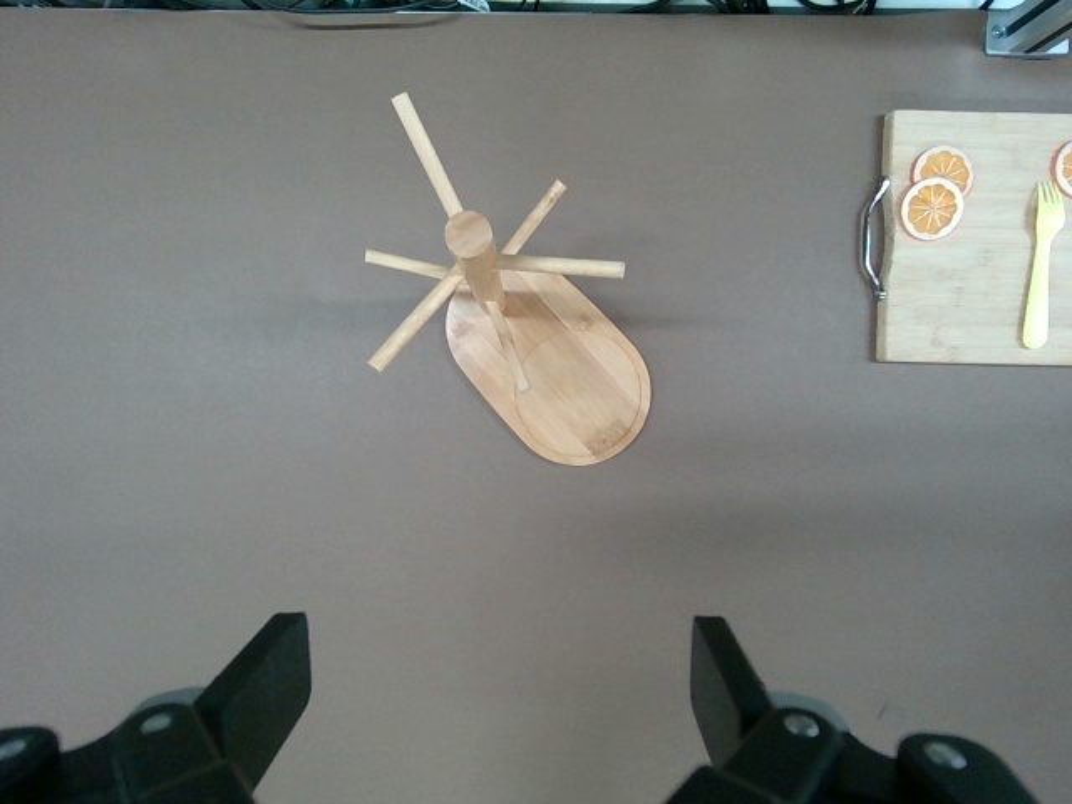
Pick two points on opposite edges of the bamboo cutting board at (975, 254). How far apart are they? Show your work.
Physical size ≈ 23.6 cm
Endpoints: (973, 363), (978, 113)
Apparent size = √((978 − 973)² + (363 − 113)²) = 250 px
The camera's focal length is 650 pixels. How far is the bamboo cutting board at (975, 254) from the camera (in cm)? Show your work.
Distance from the camera = focal length × physical size / apparent size = 650 × 23.6 / 250 = 61.4 cm
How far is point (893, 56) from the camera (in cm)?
62.0
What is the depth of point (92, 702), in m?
0.620
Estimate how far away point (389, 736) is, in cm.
63.3
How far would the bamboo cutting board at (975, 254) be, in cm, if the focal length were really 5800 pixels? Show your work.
Distance from the camera = focal length × physical size / apparent size = 5800 × 23.6 / 250 = 547.5 cm
